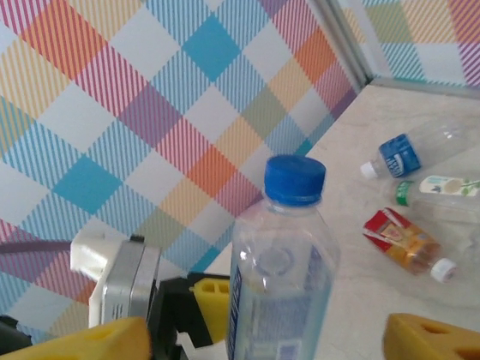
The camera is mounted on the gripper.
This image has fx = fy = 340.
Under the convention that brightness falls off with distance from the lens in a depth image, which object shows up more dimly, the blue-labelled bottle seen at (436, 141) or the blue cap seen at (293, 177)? The blue-labelled bottle
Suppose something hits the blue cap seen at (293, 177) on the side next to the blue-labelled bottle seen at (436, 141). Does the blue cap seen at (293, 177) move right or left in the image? Left
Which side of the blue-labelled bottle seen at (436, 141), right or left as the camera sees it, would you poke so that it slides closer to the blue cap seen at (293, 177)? Right
